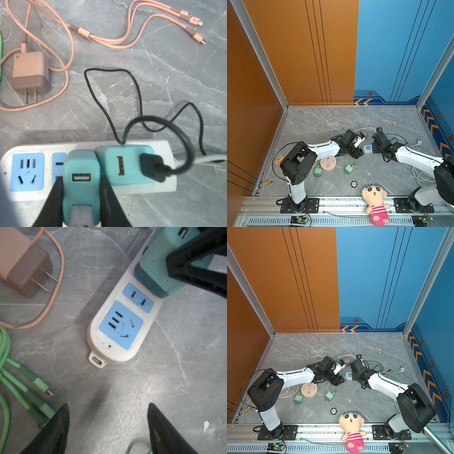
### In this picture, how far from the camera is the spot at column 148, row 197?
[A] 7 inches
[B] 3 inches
A

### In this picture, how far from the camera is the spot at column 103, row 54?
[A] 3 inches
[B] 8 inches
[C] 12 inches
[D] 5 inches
B

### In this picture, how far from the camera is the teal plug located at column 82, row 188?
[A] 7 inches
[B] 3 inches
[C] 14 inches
B

